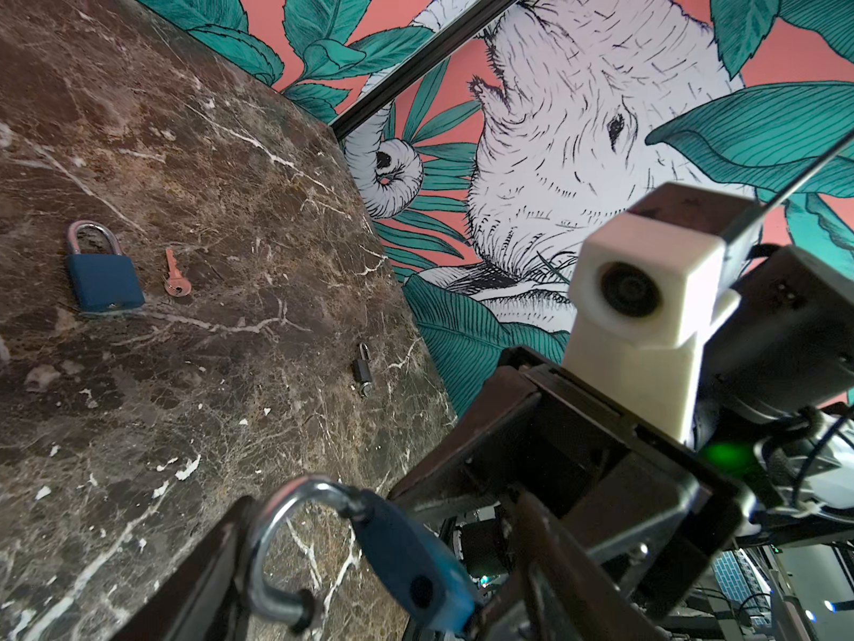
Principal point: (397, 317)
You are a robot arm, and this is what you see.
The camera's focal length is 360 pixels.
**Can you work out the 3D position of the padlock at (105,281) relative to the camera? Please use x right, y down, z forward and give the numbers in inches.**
[-7.6, -0.7, 9.7]

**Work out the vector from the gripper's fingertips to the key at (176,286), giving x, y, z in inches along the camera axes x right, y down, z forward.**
[-6.9, -2.7, 8.1]

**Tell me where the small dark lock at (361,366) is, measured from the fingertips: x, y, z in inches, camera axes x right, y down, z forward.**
[-1.4, 0.8, 15.6]

